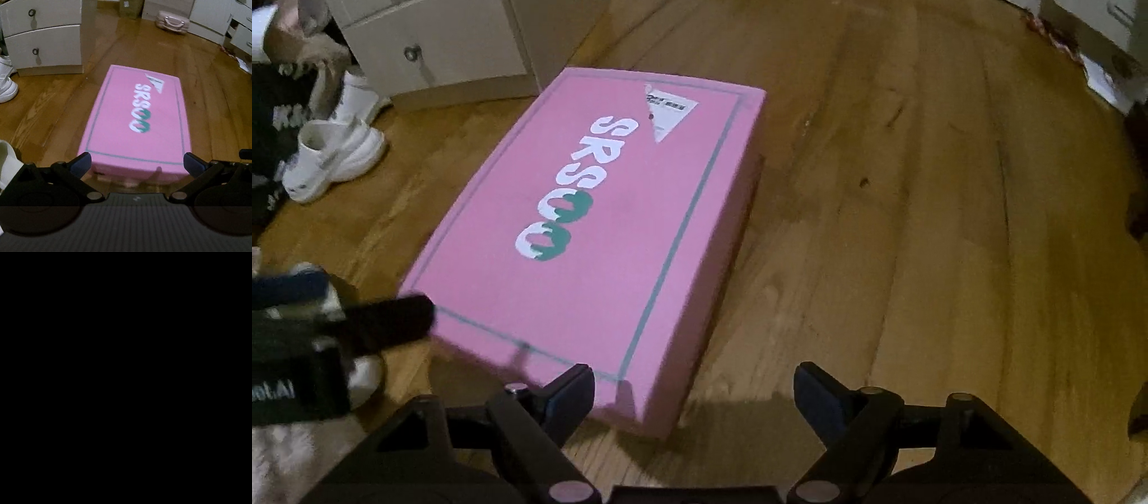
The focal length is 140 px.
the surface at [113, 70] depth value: 0.363 m
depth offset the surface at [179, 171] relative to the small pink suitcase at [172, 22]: -0.626 m
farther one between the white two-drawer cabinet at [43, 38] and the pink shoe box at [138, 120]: the white two-drawer cabinet
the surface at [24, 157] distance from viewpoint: 0.313 m
